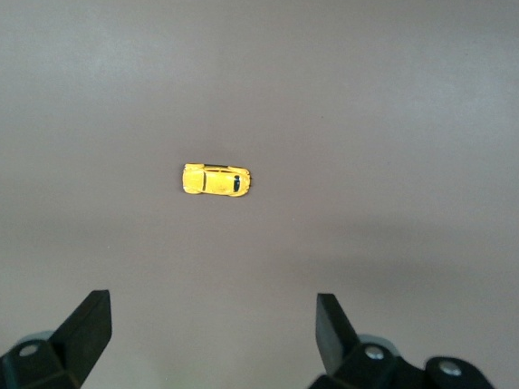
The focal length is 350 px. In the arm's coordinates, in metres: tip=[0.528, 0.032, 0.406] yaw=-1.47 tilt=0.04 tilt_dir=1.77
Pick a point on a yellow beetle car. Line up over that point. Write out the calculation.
Yellow beetle car: at (230, 180)
Going straight down, the gripper lands at: (240, 182)
Error right in the picture ≈ -0.015 m
Error up in the picture ≈ 0.003 m
Picture right, in the arm's axes = (cos(yaw), sin(yaw)) = (cos(-1.47), sin(-1.47)) = (0.101, -0.995)
Picture up, in the arm's axes = (-sin(yaw), cos(yaw)) = (0.995, 0.101)
Move = error right × picture right + error up × picture up = -0.015 × (0.101, -0.995) + 0.003 × (0.995, 0.101) = (0.001, 0.015) m
New position = tip + move = (0.528, 0.032) + (0.001, 0.015) = (0.529, 0.047) m
Length of the move = √(0.001² + 0.015²) = 0.015 m
Lined up to begin with (within 0.02 m)? 0.015 < 0.02, so yes
